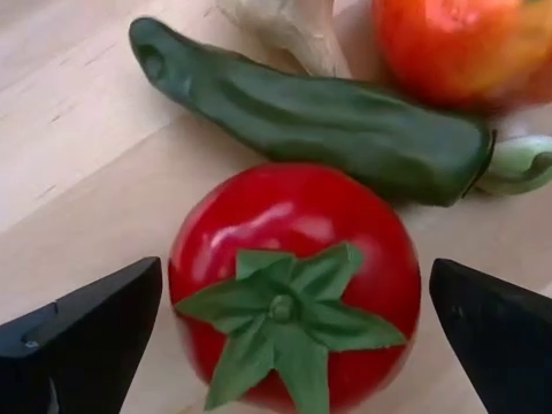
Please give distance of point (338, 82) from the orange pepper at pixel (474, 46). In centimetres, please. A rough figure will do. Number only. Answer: 4
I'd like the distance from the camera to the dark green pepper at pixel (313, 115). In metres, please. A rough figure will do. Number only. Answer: 0.12
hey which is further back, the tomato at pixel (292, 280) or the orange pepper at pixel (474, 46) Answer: orange pepper
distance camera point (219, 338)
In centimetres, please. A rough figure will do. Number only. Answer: 9
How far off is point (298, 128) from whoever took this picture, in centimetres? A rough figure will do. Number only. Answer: 12
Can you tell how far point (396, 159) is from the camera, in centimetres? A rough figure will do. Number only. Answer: 12
